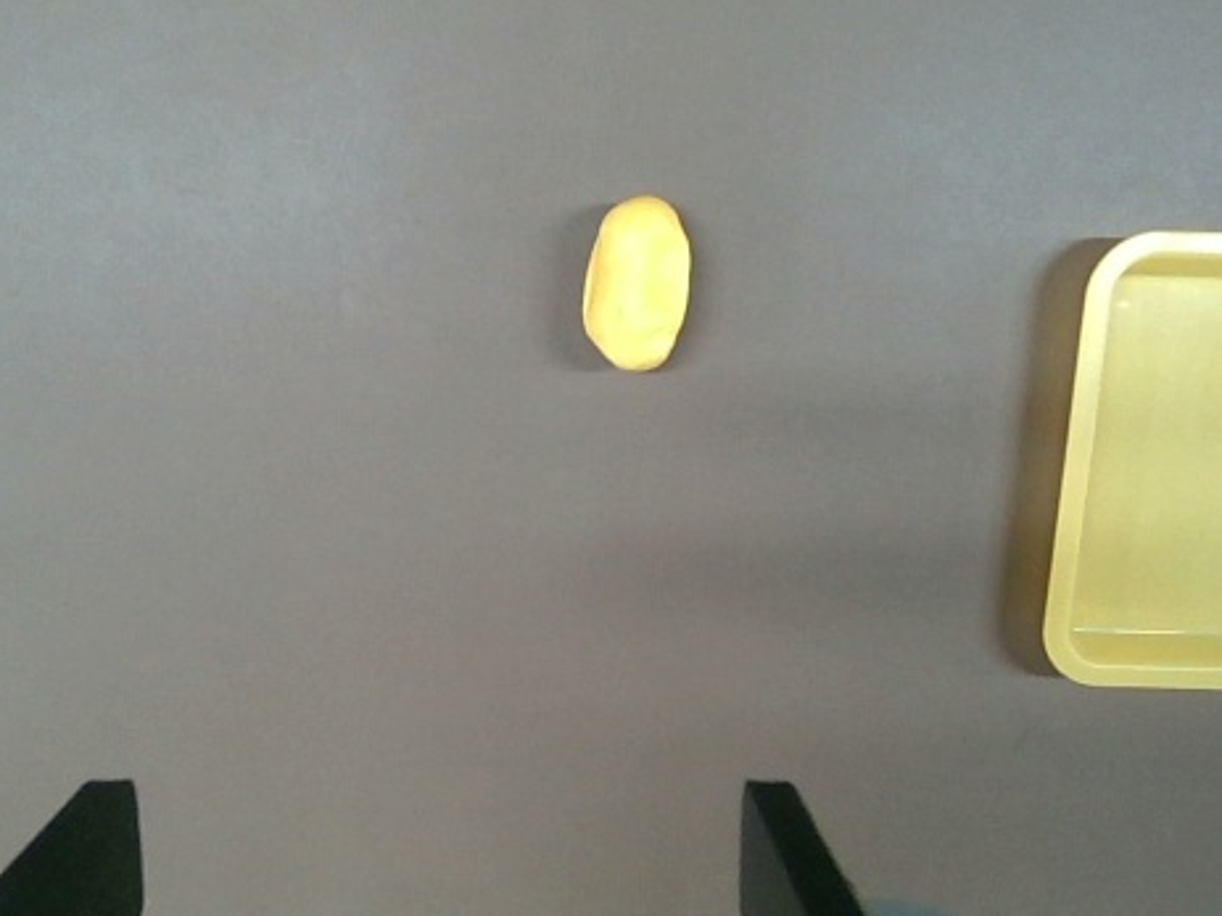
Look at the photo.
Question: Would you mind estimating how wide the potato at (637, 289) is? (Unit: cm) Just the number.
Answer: 5.6

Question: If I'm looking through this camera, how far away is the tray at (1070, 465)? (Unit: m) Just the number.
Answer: 0.581

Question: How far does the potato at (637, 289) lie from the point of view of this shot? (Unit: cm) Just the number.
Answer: 53.9

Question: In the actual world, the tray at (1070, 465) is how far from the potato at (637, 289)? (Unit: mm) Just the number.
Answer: 273

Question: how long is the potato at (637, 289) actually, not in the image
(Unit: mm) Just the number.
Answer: 94

